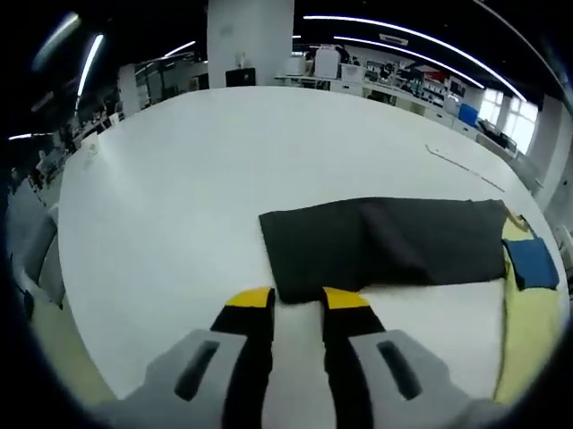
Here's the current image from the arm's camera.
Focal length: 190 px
Please report the distance between the lens and the surface at <179, 121>. [centimetres] Tell me briefly. -> Roughly 46.5 cm from the viewpoint.
Straight-line distance, the surface at <215, 167> to the surface at <185, 294>? [centimetres] Tell me briefly. -> It's about 18.3 cm.
Any idea how far the surface at <356, 334> is from the surface at <260, 113>? [centimetres] Tell me briefly. -> About 52.4 cm apart.
Kindly provide the distance between the surface at <373, 175> and the surface at <212, 127>. [centimetres] Tell me briefly. -> Close to 36.2 cm.
Find the distance between the surface at <373, 175> and the camera. [centimetres] Tell me briefly. -> I'd estimate 24.5 cm.
Seen from the camera, which is farther off, the surface at <212, 127> or the surface at <185, 294>? Tell me briefly. -> The surface at <212, 127>, it's more distant.
